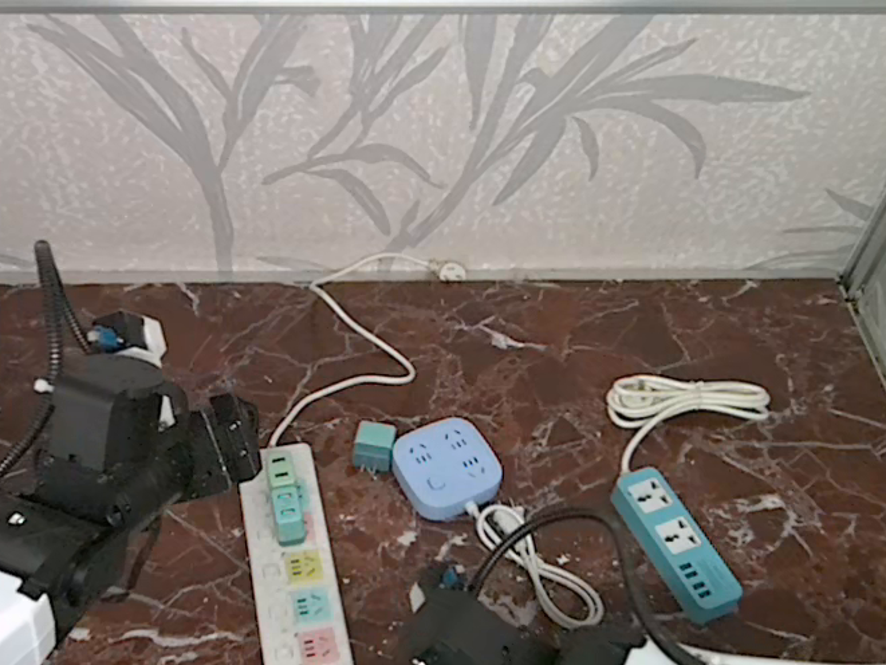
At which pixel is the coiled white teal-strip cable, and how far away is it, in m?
(633, 398), 1.101 m
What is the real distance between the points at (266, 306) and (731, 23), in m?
0.609
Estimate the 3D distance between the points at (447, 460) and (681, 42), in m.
0.510
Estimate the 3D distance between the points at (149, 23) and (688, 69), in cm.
57.8
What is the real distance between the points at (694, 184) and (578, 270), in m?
0.178
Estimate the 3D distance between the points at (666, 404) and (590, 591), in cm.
24.7
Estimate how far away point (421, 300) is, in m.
1.229
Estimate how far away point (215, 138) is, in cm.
113.2
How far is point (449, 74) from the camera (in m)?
1.072
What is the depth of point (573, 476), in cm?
106.5
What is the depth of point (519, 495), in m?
1.049
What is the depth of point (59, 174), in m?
1.174
